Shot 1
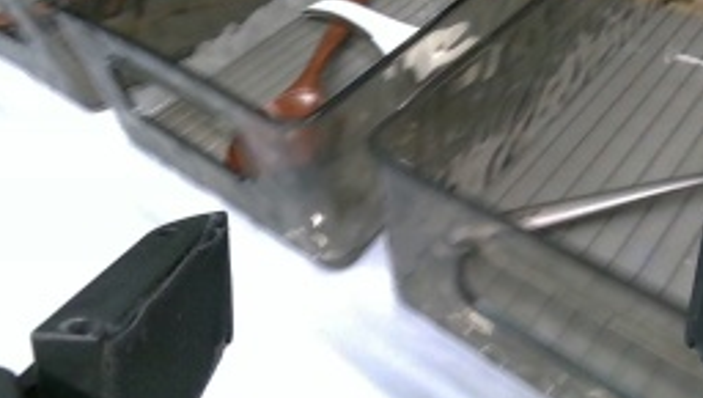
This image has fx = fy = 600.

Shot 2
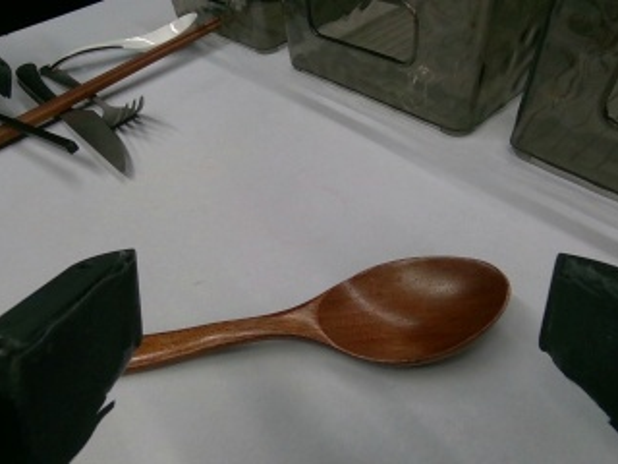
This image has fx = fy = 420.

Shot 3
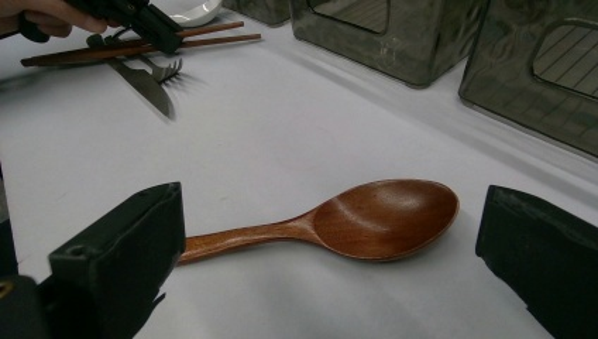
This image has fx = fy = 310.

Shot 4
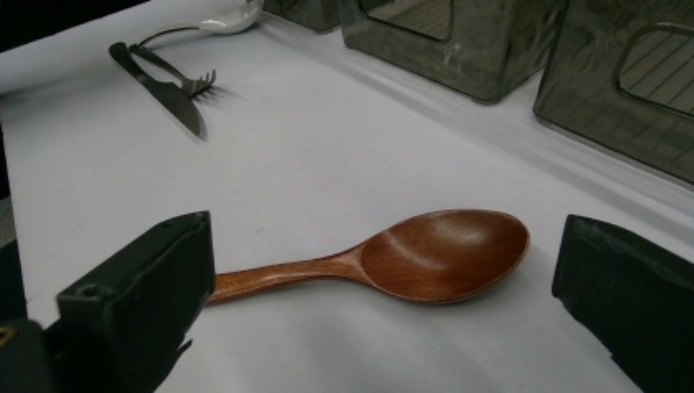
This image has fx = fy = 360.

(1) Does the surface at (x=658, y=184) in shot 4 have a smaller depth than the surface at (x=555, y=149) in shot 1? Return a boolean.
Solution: True
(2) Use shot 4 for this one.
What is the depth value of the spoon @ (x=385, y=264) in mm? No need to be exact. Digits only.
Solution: 146
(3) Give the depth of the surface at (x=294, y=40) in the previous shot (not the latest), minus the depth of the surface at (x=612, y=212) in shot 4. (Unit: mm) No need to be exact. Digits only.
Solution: 137
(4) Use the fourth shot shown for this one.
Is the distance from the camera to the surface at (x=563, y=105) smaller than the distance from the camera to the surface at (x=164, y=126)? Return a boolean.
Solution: True
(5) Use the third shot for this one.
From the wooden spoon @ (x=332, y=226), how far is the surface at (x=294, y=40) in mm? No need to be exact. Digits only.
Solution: 212
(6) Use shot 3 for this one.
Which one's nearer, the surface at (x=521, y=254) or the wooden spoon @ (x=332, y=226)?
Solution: surface at (x=521, y=254)
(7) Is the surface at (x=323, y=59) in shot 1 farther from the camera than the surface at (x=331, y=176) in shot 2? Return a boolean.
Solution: True
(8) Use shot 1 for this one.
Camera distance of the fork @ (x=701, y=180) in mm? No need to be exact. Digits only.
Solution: 230
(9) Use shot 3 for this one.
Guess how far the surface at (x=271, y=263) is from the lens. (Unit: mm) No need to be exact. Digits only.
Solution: 149
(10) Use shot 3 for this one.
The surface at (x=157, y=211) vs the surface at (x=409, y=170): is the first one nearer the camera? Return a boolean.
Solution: True
